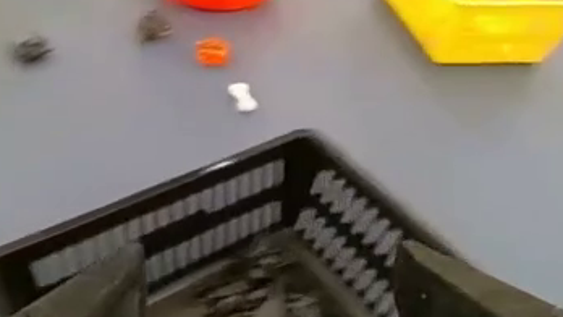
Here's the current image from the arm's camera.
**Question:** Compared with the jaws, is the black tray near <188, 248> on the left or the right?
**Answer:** left

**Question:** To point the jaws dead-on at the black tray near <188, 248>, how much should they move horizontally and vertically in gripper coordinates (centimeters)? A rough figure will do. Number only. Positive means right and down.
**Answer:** -2, 5

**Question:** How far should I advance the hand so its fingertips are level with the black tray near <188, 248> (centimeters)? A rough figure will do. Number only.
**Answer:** 11

